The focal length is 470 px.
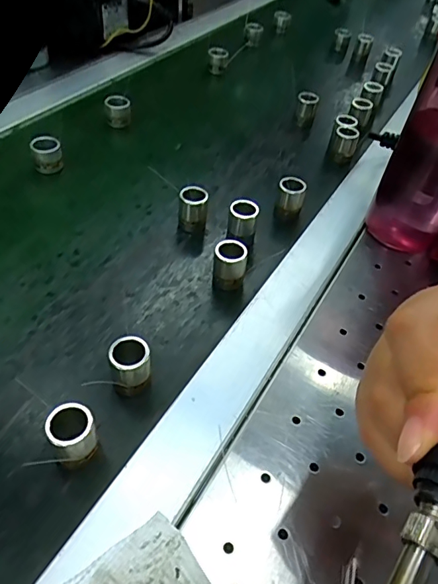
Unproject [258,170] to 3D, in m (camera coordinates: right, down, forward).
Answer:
(0.041, -0.126, 0.484)

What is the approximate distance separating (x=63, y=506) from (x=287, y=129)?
487 mm

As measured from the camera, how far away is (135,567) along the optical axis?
209 mm

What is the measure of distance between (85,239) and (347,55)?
764mm

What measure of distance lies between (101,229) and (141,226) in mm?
34

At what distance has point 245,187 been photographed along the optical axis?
17.81 inches

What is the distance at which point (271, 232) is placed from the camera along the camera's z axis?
0.41m

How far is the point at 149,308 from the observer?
33.0 cm

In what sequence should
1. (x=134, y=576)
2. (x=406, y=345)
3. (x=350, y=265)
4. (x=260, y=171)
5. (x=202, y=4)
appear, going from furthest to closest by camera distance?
(x=202, y=4)
(x=260, y=171)
(x=350, y=265)
(x=134, y=576)
(x=406, y=345)

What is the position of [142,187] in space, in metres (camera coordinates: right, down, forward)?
(-0.069, -0.095, 0.424)

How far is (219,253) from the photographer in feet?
1.08

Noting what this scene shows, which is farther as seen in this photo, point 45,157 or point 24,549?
point 45,157

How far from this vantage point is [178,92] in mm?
658

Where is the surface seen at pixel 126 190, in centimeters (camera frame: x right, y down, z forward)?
(-8.4, -9.1, 42.0)

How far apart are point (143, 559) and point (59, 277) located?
201 millimetres

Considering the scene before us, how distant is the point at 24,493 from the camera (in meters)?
0.24

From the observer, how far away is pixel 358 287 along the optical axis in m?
0.36

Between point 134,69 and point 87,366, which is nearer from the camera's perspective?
point 87,366

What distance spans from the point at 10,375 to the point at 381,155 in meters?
0.41

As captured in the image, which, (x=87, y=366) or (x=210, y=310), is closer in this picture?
(x=87, y=366)

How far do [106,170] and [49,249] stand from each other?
0.13 metres

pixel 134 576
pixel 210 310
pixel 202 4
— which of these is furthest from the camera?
pixel 202 4

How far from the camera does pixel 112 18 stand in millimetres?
629
